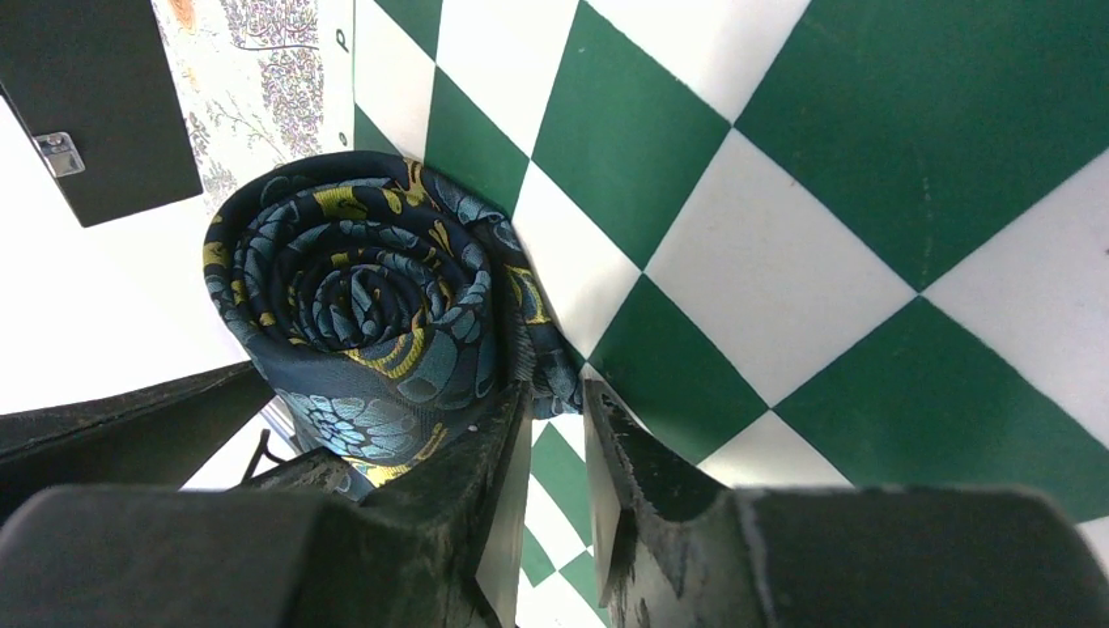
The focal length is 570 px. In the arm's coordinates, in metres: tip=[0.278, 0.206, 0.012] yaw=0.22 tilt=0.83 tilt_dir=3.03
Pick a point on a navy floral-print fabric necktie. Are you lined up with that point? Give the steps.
Navy floral-print fabric necktie: pixel (382, 308)
Where the gripper would land if it went straight down: (557, 389)
Offset right in the picture ≈ -0.039 m
Offset up in the picture ≈ 0.019 m
Picture right, in the arm's axes = (cos(yaw), sin(yaw)) = (cos(0.22), sin(0.22)) = (0.976, 0.218)
Picture up, in the arm's axes = (-sin(yaw), cos(yaw)) = (-0.218, 0.976)
Move = offset right × picture right + offset up × picture up = -0.039 × (0.976, 0.218) + 0.019 × (-0.218, 0.976) = (-0.042, 0.010) m
Goal = tip + move = (0.278, 0.206) + (-0.042, 0.010) = (0.236, 0.216) m
Distance to move = √((-0.042)² + 0.010²) = 0.043 m
Lined up (within 0.02 m)? 0.043 ≥ 0.02, so no
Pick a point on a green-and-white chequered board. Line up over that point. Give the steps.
Green-and-white chequered board: pixel (795, 177)
Where the gripper would land if it went straight down: (557, 389)
Offset right in the picture ≈ 0.046 m
Offset up in the picture ≈ 0.070 m
Picture right, in the arm's axes = (cos(yaw), sin(yaw)) = (cos(0.22), sin(0.22)) = (0.976, 0.218)
Picture up, in the arm's axes = (-sin(yaw), cos(yaw)) = (-0.218, 0.976)
Move = offset right × picture right + offset up × picture up = 0.046 × (0.976, 0.218) + 0.070 × (-0.218, 0.976) = (0.030, 0.078) m
Goal = tip + move = (0.278, 0.206) + (0.030, 0.078) = (0.308, 0.284) m
Distance to move = √(0.030² + 0.078²) = 0.084 m
Lined up already (within 0.02 m)? 0.084 ≥ 0.02, so no
